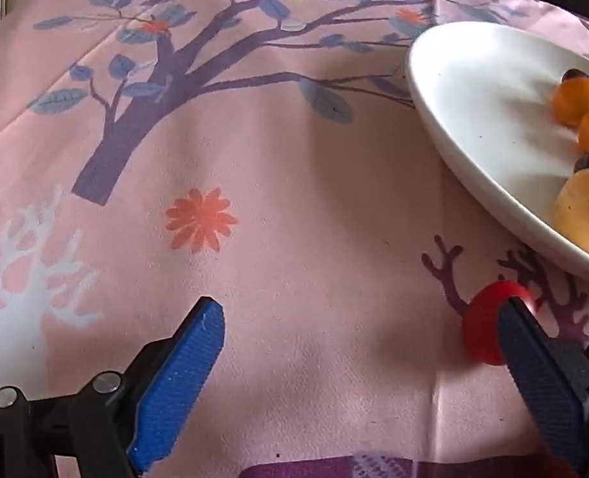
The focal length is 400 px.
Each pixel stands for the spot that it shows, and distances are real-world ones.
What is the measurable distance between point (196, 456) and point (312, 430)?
4.1 centimetres

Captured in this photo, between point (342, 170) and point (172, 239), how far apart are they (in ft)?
0.290

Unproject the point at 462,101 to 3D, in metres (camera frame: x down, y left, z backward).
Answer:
(-0.088, -0.107, -0.228)

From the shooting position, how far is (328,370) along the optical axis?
0.451ft

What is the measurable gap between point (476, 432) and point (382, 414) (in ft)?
0.120

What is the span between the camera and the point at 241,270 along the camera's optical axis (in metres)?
0.158

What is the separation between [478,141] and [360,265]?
0.112 meters

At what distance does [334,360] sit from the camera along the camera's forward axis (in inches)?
5.49

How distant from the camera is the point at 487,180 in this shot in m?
0.144

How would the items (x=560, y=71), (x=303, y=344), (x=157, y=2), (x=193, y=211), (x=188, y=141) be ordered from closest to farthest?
(x=303, y=344), (x=193, y=211), (x=188, y=141), (x=560, y=71), (x=157, y=2)

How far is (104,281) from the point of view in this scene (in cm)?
15.1

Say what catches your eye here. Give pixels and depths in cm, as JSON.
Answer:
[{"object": "tomato", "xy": [483, 323], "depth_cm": 12.8}]

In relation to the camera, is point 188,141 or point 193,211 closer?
point 193,211

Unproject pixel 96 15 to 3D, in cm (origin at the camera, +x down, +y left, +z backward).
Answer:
(-19.4, 19.2, -28.8)

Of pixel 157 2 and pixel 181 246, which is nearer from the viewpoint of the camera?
pixel 181 246

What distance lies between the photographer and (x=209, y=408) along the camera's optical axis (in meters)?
0.127

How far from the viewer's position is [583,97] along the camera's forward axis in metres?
0.204

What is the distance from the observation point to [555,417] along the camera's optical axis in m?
0.066
